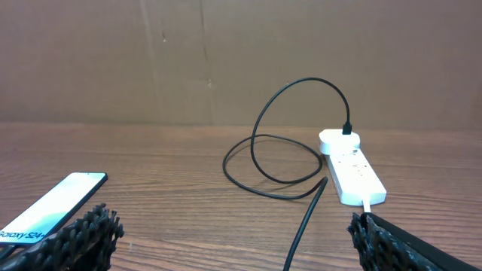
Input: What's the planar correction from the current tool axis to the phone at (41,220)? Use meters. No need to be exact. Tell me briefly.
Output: Go 0.29 m to the left and 0.19 m down.
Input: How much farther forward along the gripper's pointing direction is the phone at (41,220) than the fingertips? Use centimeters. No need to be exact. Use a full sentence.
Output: The forward distance from the fingertips along the gripper's pointing direction to the phone at (41,220) is 19 cm.
